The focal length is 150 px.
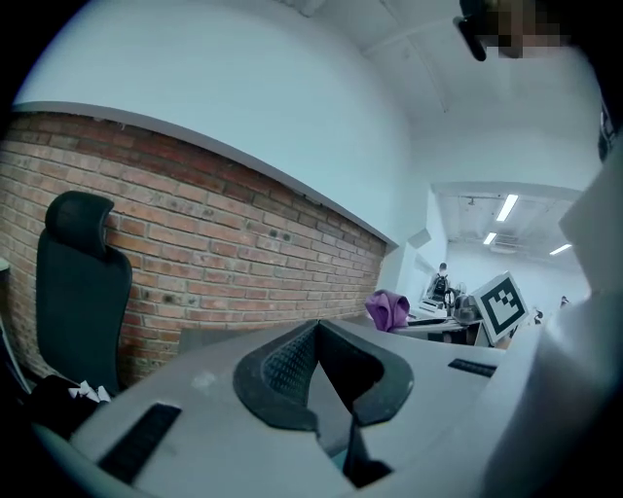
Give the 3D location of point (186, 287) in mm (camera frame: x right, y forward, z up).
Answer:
(-490, 453, -149)

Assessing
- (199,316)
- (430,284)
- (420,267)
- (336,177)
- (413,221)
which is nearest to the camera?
(199,316)

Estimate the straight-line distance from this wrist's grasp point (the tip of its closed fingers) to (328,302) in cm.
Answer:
89.9

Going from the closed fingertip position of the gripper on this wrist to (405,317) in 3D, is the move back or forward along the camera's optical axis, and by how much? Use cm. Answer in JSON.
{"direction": "forward", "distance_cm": 8.2}

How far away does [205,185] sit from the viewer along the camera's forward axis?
1.499 ft

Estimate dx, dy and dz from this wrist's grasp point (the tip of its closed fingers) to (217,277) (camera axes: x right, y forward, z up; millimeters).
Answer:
(-397, 418, -64)

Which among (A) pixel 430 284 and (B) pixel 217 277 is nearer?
(B) pixel 217 277

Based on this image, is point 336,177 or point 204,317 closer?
point 204,317

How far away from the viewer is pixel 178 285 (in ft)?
1.423

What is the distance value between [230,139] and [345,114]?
0.677 m

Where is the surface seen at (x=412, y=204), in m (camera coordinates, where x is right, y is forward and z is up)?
(0.930, 1.209, 0.418)

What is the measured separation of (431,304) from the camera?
1690 millimetres

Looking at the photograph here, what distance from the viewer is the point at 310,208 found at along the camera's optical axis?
2.509 ft

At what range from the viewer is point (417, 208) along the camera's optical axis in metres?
1.168

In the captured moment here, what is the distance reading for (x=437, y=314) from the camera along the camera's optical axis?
1.485 m

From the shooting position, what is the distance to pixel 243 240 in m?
0.581

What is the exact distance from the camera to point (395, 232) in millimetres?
1172

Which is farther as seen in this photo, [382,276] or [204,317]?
[382,276]

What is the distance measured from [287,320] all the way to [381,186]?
1.066 meters

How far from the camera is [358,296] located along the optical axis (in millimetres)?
1169

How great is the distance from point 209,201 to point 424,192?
5.326 feet

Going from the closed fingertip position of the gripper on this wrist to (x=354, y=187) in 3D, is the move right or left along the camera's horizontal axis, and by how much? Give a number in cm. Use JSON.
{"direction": "right", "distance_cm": 22.0}

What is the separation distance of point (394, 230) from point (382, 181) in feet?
1.428

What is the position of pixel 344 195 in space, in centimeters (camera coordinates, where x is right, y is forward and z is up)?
(15.6, 72.3, 27.3)

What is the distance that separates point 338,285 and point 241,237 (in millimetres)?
693

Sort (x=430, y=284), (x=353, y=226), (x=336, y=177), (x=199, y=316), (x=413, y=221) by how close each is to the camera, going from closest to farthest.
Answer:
(x=199, y=316), (x=336, y=177), (x=353, y=226), (x=413, y=221), (x=430, y=284)

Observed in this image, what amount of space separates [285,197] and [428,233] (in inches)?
52.55
